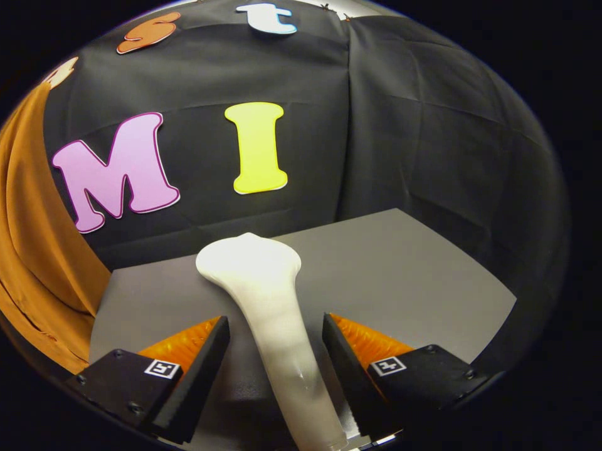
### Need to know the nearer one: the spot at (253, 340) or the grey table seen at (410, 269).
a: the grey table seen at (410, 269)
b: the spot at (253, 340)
b

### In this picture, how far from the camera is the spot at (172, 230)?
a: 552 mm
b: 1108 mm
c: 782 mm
a

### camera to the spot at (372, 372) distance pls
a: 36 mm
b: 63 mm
b

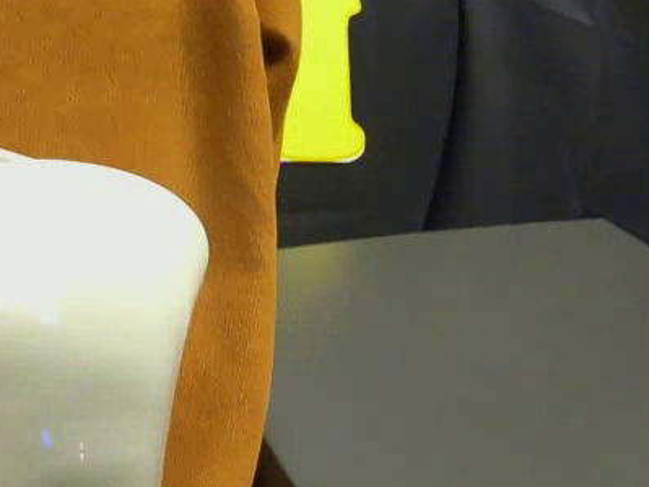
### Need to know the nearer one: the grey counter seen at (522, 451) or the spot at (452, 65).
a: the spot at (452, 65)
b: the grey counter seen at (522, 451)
b

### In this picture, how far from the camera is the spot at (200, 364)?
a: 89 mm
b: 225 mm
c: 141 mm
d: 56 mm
c

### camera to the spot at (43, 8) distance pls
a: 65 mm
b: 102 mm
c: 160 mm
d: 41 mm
b

